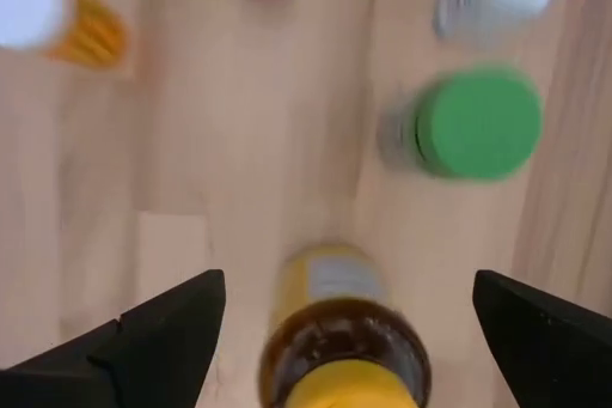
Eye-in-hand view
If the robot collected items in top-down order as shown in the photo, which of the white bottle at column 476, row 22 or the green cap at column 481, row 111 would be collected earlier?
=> The white bottle.
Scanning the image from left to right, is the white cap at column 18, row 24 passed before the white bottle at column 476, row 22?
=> Yes.
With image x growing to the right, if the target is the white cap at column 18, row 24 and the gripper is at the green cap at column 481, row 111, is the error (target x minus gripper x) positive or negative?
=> Negative.
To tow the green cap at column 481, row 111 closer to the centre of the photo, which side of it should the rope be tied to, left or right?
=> Left.
